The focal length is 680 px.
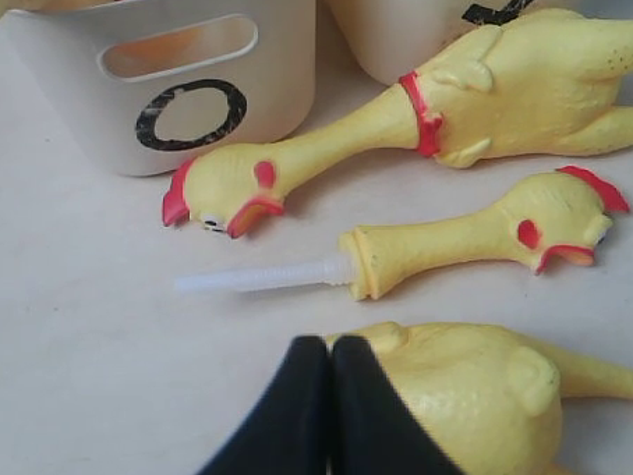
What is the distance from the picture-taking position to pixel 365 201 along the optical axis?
0.415m

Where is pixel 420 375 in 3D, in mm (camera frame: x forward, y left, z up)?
(290, -43, -57)

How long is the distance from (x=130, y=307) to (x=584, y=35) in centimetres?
28.7

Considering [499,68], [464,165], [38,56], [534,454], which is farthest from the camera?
[464,165]

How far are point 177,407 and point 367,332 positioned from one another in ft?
0.350

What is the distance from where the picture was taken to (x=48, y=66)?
34.0 cm

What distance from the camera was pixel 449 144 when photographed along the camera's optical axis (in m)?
0.393

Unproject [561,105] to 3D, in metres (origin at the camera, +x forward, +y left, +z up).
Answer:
(0.380, -0.137, 0.074)

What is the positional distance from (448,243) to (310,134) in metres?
0.102

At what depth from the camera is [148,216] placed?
418 millimetres

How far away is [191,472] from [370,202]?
0.179 meters

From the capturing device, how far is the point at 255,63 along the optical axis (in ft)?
1.201

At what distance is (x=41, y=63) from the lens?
1.120ft

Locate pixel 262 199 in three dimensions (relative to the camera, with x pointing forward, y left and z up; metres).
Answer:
(0.386, 0.030, 0.021)

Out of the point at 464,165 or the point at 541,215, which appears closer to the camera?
the point at 541,215

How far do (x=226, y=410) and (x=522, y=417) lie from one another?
150mm

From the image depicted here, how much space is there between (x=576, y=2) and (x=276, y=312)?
0.273 metres

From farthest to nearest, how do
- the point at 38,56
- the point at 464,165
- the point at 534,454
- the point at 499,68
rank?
the point at 464,165 > the point at 499,68 > the point at 38,56 > the point at 534,454

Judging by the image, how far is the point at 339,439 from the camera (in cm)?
9.3

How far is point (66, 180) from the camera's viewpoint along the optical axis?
43.6cm

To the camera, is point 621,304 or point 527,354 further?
point 621,304

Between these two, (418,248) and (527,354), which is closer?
(527,354)

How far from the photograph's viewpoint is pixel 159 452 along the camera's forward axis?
34.5 centimetres
